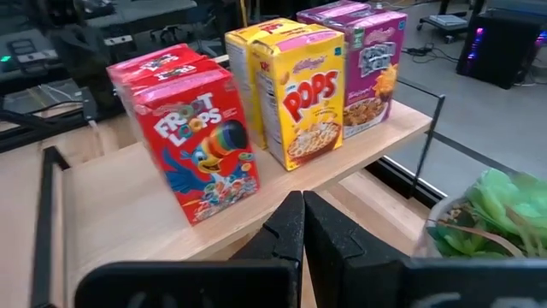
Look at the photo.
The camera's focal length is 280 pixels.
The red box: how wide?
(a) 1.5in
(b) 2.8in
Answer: b
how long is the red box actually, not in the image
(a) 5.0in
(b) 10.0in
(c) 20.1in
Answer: a
